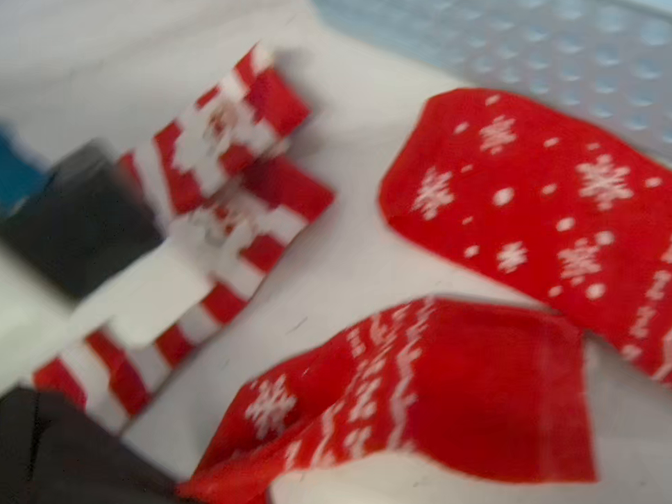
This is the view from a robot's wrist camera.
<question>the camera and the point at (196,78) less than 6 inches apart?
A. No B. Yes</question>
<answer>A. No</answer>
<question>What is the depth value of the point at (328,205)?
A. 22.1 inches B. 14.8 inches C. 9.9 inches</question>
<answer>C. 9.9 inches</answer>
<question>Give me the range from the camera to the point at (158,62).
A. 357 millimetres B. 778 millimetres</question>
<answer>A. 357 millimetres</answer>
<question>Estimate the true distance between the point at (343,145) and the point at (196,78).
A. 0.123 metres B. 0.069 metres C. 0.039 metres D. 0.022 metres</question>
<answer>A. 0.123 metres</answer>
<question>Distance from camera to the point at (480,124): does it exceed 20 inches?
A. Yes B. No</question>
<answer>B. No</answer>
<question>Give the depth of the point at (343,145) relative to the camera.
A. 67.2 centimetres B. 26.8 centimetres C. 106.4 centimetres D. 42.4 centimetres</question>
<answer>B. 26.8 centimetres</answer>
